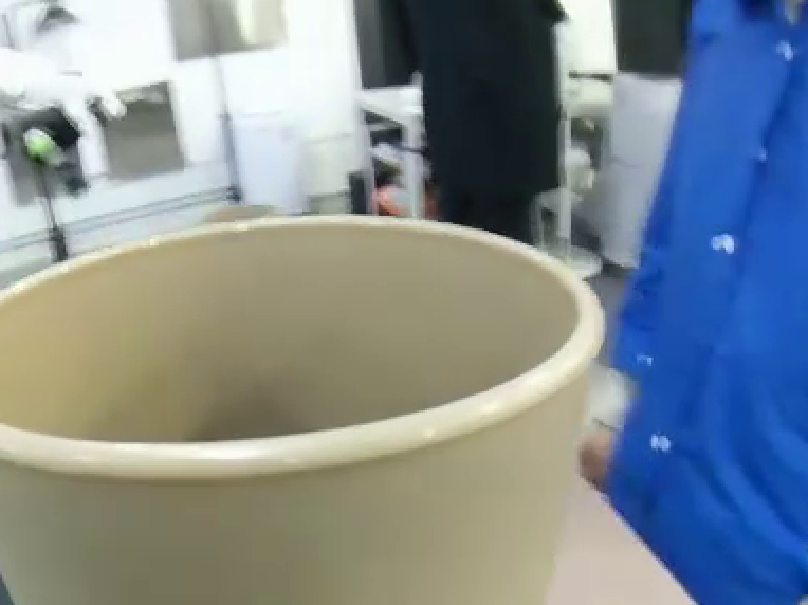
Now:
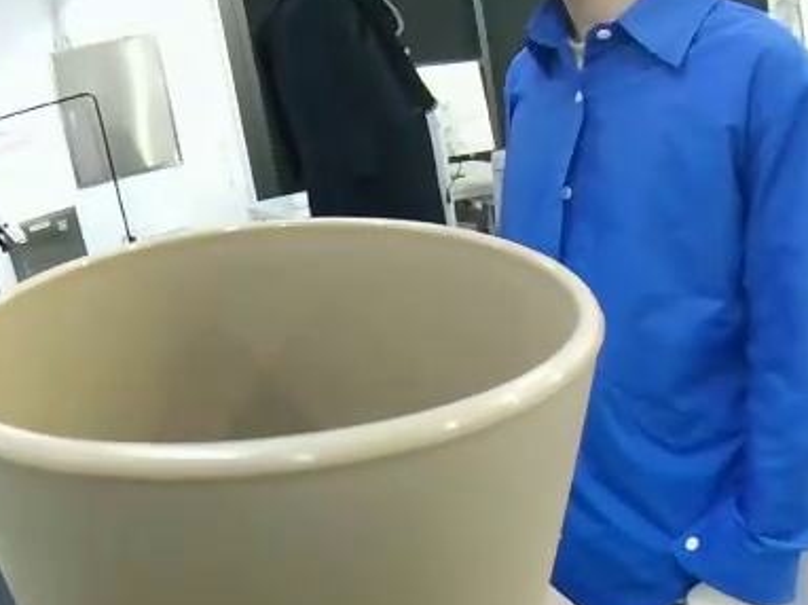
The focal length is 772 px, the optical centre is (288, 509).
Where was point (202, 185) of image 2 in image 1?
[304, 68]
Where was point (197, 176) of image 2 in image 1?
[300, 58]
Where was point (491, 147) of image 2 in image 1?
[612, 69]
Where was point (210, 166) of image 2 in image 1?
[315, 46]
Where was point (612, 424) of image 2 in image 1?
[765, 414]
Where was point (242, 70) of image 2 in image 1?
out of view
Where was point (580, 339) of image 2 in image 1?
on the gripper
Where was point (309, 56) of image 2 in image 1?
out of view
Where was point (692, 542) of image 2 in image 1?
out of view
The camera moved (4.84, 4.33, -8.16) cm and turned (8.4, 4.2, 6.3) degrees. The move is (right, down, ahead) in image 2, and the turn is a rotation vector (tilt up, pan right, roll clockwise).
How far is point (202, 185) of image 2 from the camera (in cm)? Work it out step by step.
In image 1: (304, 68)
Lens distortion: too large to triangulate
Depth by eye ≈ 436.8 cm
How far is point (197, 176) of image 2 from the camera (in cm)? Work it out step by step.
In image 1: (300, 58)
Lens distortion: too large to triangulate
Depth by eye ≈ 434.3 cm
